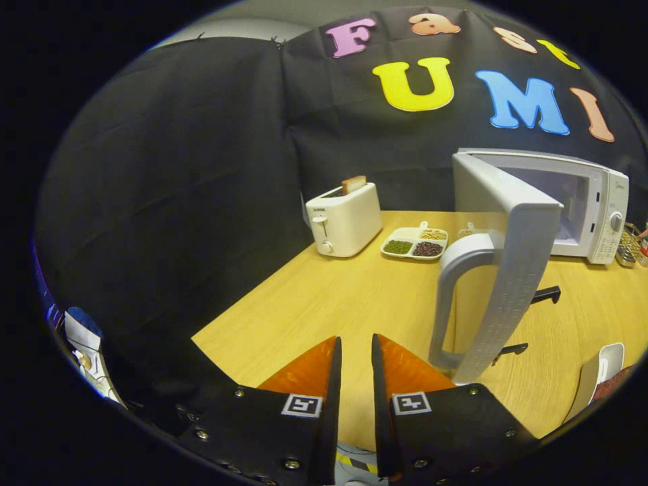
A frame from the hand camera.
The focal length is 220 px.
Any idea how far the point at (x=327, y=308) is from the white toaster at (x=343, y=219)?
Answer:
22.4 centimetres
Give me the range from the camera to the white toaster at (x=343, y=219).
Answer:
49.1 centimetres
In this photo, does the wooden table at (x=324, y=304) lie less than 20 centimetres from the point the shot was taken from?
Answer:
no
I need to know if the point at (x=325, y=378) is closer than 5.7 centimetres to the camera.
Answer:
no
How far into the scene is the point at (x=514, y=314), counting from the camera?
Answer:
8.4 centimetres
Estimate depth: the point at (x=344, y=137).
Answer:
79.5 centimetres
I need to know if the point at (x=518, y=124) is closer than 19 centimetres to the camera.
Answer:
no
Need the closer of the point at (x=329, y=396) and the point at (x=327, y=308) to the camera.
Answer:
the point at (x=329, y=396)
